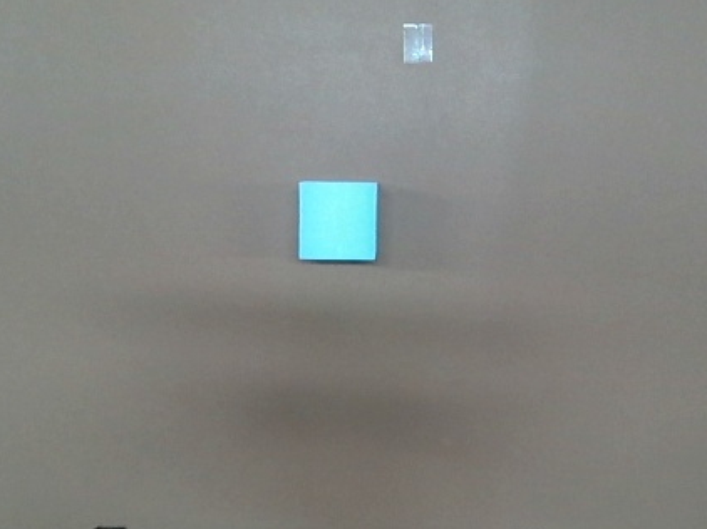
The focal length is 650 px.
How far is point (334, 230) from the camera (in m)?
0.508
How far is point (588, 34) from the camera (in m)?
0.527
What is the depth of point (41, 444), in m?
0.608
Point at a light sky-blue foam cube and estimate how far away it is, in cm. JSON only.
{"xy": [337, 211], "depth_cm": 50.5}
